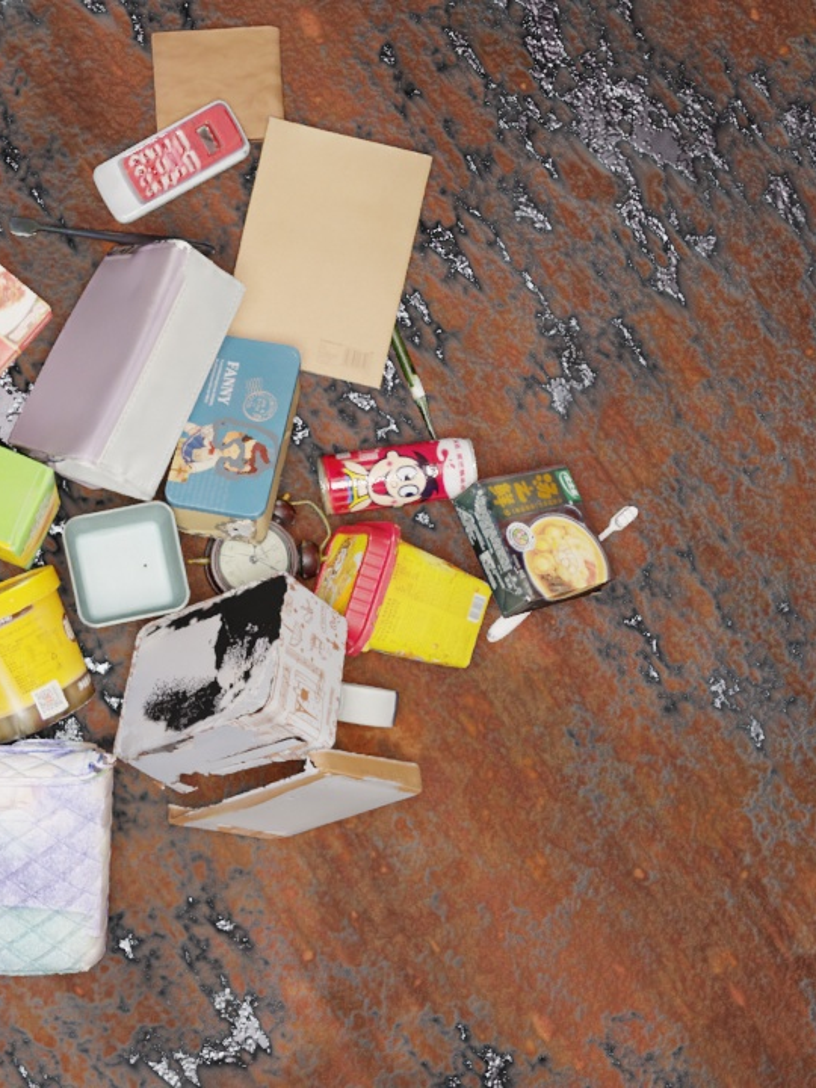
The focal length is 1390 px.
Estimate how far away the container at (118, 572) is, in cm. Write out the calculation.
Edges: (69, 576), (183, 553)
Actual size ≈ 9.6 cm
Size in pixels = √((183 - 69)² + (576 - 553)²) = 116 px
Distance from the camera = focal length · actual size / size in pixels = 1390 · 9.6 / 116 = 115.0 cm
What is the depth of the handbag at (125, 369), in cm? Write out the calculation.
Edges: (183, 241), (74, 481)
Actual size ≈ 21.8 cm
Size in pixels = √((183 - 74)² + (481 - 241)²) = 264 px
Distance from the camera = focal length · actual size / size in pixels = 1390 · 21.8 / 264 = 114.8 cm
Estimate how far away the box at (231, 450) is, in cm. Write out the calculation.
Edges: (256, 340), (209, 537)
Actual size ≈ 17.0 cm
Size in pixels = √((256 - 209)² + (537 - 340)²) = 203 px
Distance from the camera = focal length · actual size / size in pixels = 1390 · 17.0 / 203 = 116.4 cm
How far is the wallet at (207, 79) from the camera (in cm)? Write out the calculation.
Edges: (154, 83), (282, 83)
Actual size ≈ 11.4 cm
Size in pixels = 282 - 154 = 128 px
Distance from the camera = focal length · actual size / size in pixels = 1390 · 11.4 / 128 = 123.8 cm
